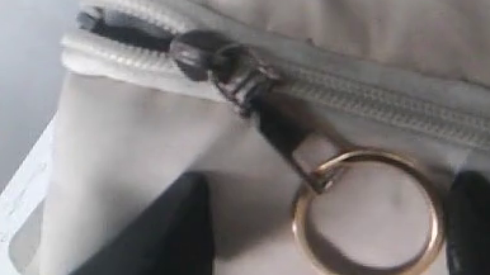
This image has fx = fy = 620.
Operator: How far does the zipper seen at (x=160, y=17) sit to either side of the jaws? [millimeters] Roughly is fine.
Robot: 32 mm to the left
Operator: What's the forward offset of the zipper seen at (x=160, y=17) from the fingertips along the tool axis? [millimeters] Roughly is fine.
Robot: 12 mm
